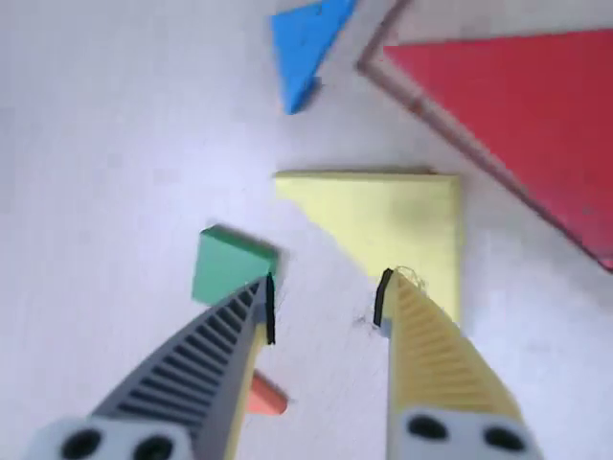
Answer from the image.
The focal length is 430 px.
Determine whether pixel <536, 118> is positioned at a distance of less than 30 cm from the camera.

yep

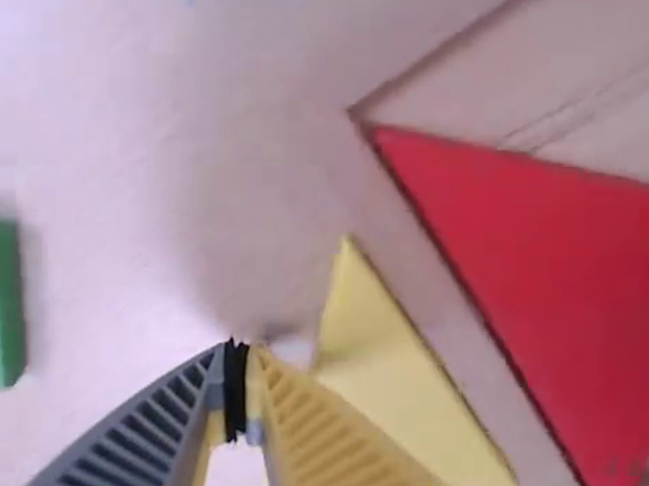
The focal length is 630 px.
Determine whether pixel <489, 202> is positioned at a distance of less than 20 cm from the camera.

yep

